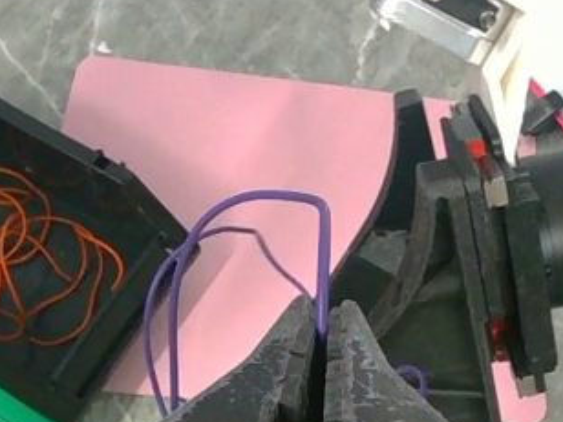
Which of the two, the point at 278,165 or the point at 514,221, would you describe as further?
the point at 278,165

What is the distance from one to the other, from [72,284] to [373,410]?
0.40 m

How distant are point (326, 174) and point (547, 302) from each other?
0.893 feet

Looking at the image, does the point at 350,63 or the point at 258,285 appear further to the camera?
the point at 350,63

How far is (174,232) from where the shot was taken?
44.0 centimetres

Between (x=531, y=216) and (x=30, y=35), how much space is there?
1.338ft

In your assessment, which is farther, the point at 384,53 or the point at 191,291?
the point at 384,53

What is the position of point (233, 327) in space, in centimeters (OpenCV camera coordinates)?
(-2.7, 6.8, 46.7)

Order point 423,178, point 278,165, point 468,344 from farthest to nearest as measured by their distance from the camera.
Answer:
point 278,165, point 468,344, point 423,178

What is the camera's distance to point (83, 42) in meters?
0.54

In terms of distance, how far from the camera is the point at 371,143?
0.52 metres

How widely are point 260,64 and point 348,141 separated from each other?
0.08 meters

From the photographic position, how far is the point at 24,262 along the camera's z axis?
47.5cm

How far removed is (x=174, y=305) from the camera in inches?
18.08

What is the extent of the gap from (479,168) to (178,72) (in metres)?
0.33

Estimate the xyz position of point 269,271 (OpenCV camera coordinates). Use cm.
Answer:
(-0.6, 3.7, 48.2)

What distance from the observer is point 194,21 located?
0.56 meters

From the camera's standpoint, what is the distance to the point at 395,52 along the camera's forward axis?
0.55 meters

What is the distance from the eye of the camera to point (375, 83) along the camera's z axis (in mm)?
542

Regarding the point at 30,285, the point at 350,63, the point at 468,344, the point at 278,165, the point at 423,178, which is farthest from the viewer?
the point at 350,63

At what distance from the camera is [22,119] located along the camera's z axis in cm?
42.7

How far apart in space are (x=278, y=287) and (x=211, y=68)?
0.529 ft

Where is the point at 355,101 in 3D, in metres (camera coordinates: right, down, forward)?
(0.051, -0.074, 0.534)
